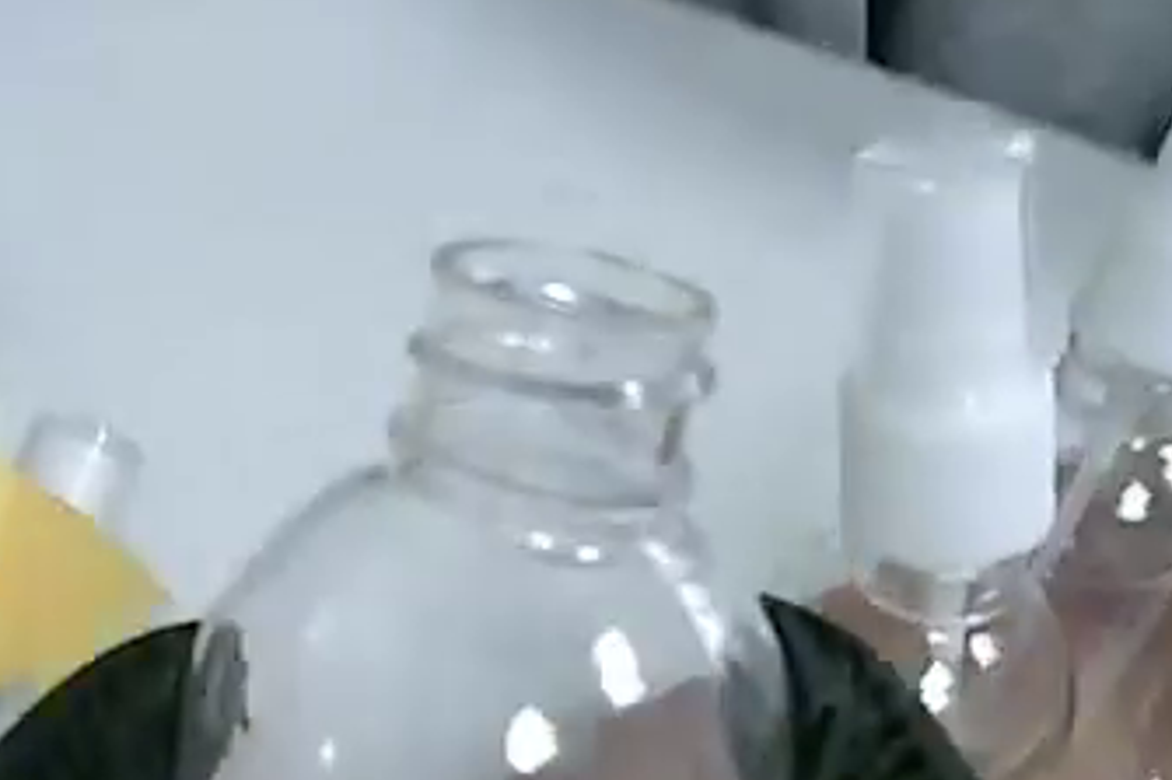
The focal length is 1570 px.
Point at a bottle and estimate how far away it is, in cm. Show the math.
Pixel: (949, 390)
Opposite edges: (845, 469), (1051, 454)
Size in pixels = √((1051 − 845)² + (469 − 454)²) = 207 px
True size ≈ 2.1 cm
Depth = focal length × true size / size in pixels = 1570 × 2.1 / 207 = 15.9 cm
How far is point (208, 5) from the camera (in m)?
0.523
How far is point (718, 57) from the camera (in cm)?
51.2
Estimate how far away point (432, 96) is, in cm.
48.4
